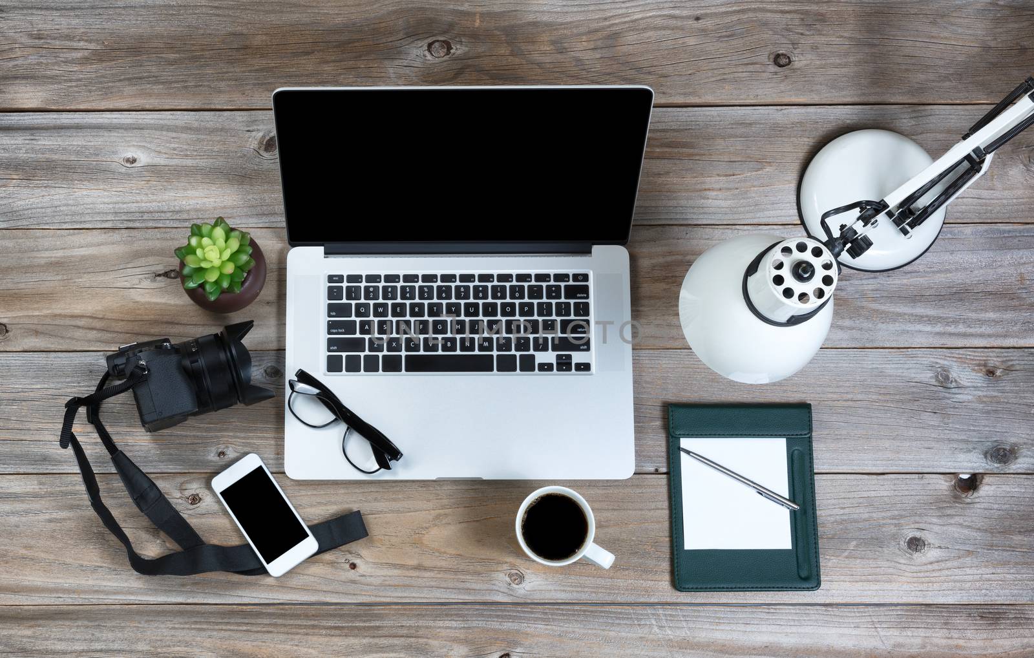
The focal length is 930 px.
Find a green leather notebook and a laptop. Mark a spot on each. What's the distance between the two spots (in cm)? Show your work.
Green leather notebook: pixel (732, 507), depth ~ 95.9 cm
Laptop: pixel (463, 275), depth ~ 96.2 cm
Difference in the image plane ~ 36.8 cm
Depth difference = 96.2 - 95.9 = 0.3 cm
Distance = sqrt(difference in the image plane**2 + depth difference**2) = sqrt(36.8**2 + 0.3**2) = 36.8 cm
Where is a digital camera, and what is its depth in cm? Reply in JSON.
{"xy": [189, 375], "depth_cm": 90.9}
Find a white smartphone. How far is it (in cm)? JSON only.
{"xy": [265, 515], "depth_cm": 95.1}
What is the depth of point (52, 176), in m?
1.001
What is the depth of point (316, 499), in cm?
96.1
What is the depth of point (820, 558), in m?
0.963
